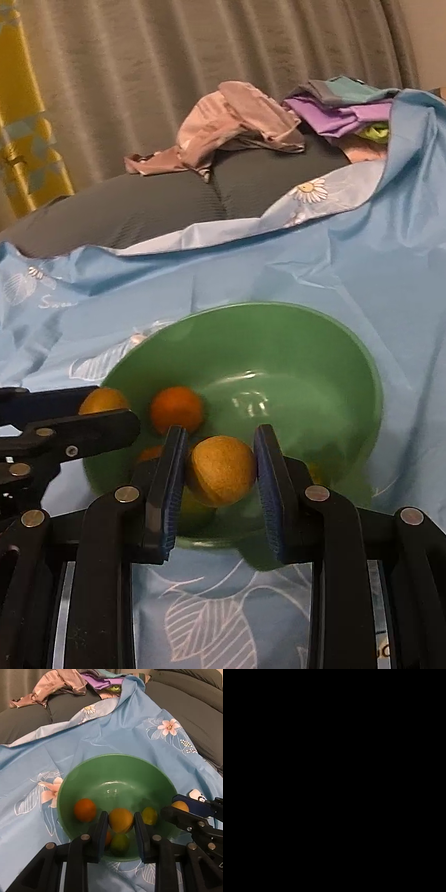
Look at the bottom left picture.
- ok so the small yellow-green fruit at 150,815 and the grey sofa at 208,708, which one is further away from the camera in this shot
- The grey sofa is farther.
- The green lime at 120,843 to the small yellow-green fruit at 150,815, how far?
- approx 8.0 cm
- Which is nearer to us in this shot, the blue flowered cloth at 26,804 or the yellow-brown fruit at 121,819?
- Going with the yellow-brown fruit.
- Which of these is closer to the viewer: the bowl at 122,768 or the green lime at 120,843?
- The green lime is the nearer one.
